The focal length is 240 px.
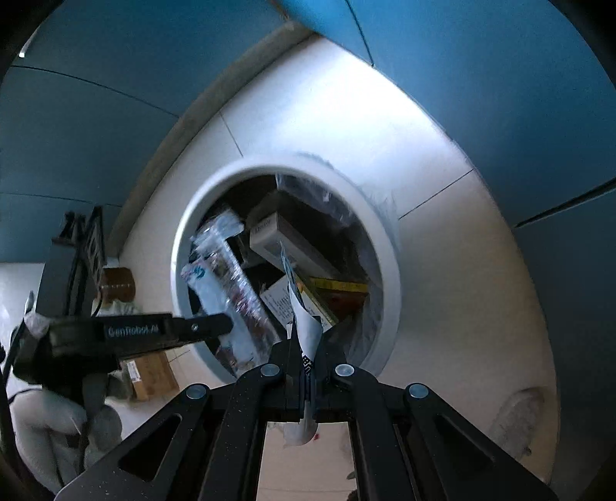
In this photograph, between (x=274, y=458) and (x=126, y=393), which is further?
(x=126, y=393)

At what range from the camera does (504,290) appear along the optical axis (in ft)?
0.93

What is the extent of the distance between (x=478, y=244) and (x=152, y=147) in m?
0.84

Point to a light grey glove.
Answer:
(50, 420)

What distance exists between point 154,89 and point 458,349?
0.85m

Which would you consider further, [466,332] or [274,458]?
[274,458]

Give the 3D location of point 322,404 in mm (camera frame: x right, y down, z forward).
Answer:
(4, 45, 66)

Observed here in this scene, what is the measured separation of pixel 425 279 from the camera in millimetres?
341

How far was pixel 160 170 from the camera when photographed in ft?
2.12

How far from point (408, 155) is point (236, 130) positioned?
0.40 metres

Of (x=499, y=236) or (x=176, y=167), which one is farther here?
(x=176, y=167)

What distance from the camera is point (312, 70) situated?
1.350 ft

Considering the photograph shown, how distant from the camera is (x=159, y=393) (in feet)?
1.98

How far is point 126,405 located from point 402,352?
88.5 centimetres

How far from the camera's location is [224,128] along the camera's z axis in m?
0.52

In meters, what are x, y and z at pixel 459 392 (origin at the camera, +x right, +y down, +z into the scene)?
(0.258, 0.224, 0.307)

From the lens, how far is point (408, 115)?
0.34 meters

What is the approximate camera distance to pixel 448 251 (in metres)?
0.33
